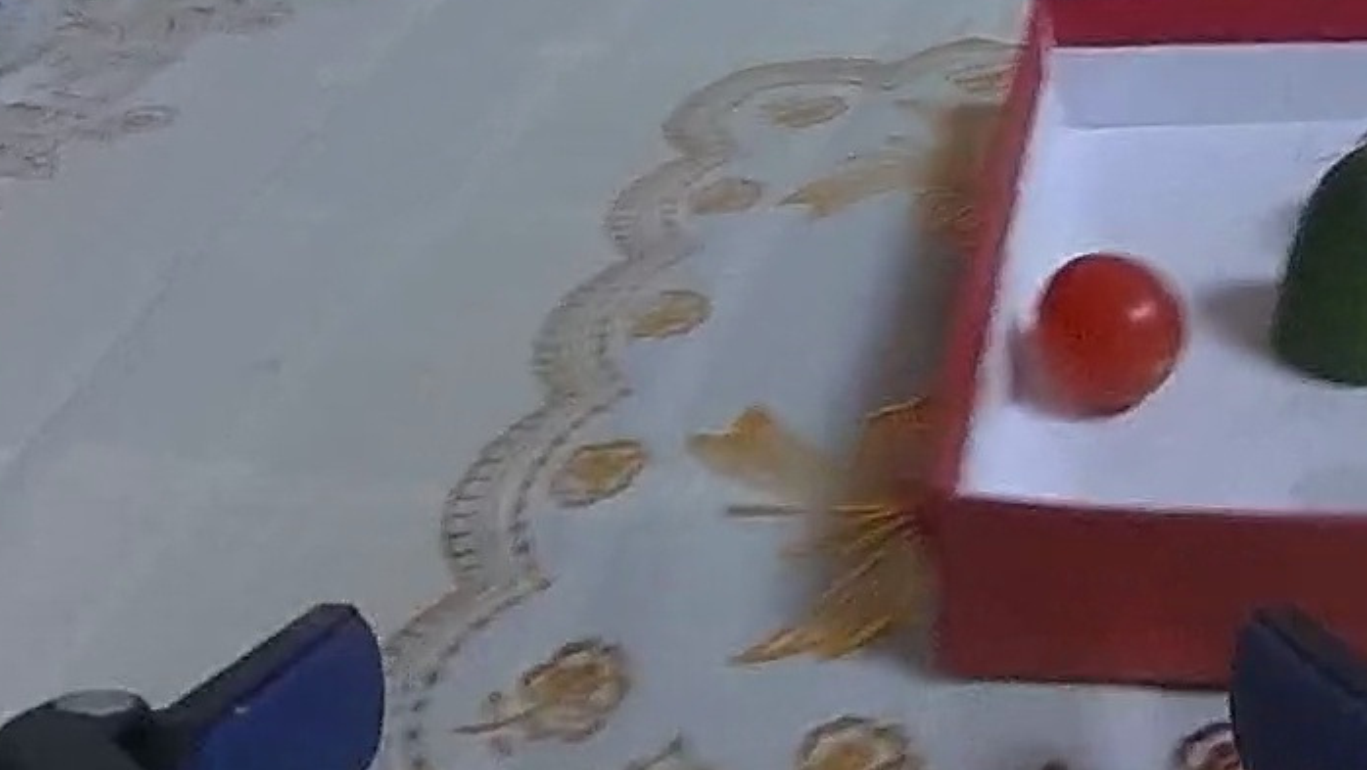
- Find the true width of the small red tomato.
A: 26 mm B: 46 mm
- A
